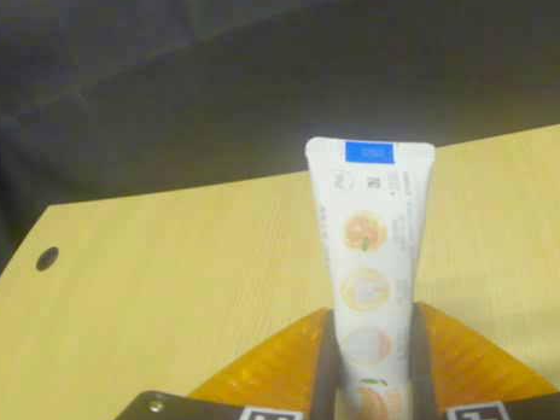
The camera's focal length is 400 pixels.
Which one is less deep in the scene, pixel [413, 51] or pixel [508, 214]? Pixel [508, 214]
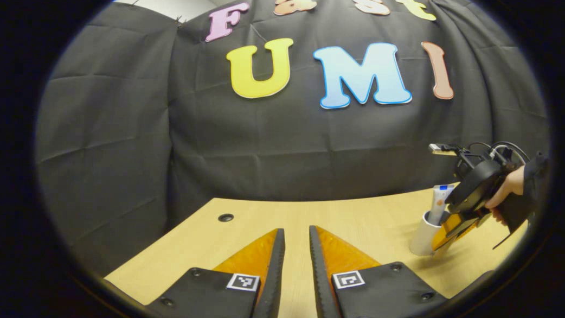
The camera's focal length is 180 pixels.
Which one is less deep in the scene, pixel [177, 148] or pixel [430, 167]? Pixel [430, 167]
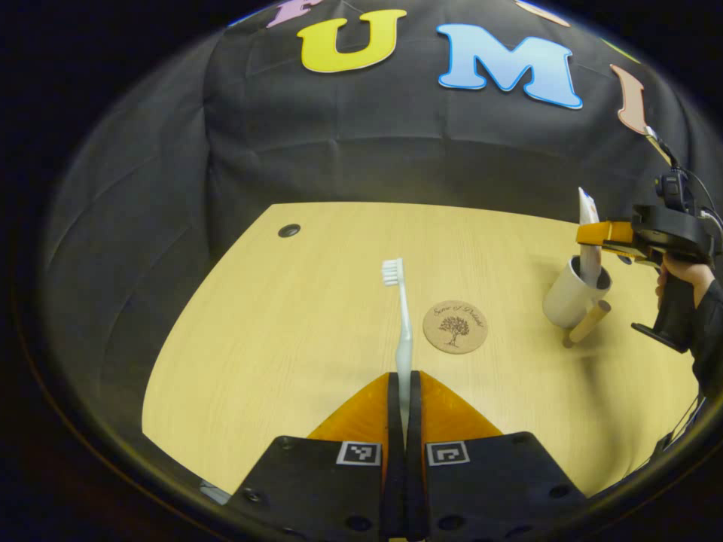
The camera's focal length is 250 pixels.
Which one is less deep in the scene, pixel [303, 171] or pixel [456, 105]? Pixel [456, 105]
